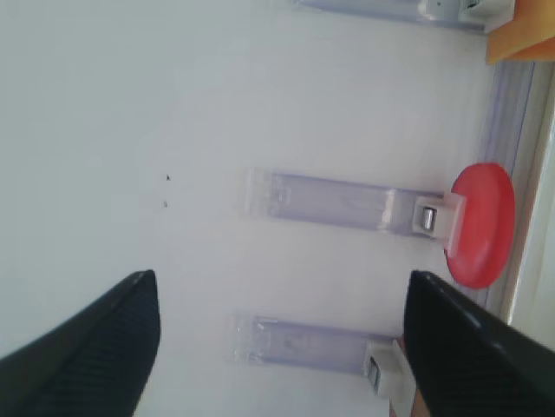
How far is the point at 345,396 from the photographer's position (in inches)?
13.46

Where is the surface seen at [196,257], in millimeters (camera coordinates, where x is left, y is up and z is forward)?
(64, -52, 330)

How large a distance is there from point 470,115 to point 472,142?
20 mm

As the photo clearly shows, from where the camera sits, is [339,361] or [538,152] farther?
[339,361]

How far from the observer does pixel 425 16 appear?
30.8 centimetres

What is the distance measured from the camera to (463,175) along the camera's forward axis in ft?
0.951

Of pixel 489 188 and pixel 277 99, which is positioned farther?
pixel 277 99

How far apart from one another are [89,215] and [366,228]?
0.212 metres

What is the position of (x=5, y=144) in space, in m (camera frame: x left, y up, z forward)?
(0.205, 0.034, 0.322)

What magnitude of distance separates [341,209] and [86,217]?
0.641 feet

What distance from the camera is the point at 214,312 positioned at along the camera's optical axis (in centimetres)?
33.5

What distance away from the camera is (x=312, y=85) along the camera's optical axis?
0.315 meters

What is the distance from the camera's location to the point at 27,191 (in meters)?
0.326

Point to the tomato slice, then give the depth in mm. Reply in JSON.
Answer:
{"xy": [480, 223], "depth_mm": 259}

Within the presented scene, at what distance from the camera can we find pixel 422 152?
1.048ft

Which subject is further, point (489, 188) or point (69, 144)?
point (69, 144)

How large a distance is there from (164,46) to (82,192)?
0.126 m

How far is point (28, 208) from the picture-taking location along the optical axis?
0.327 meters
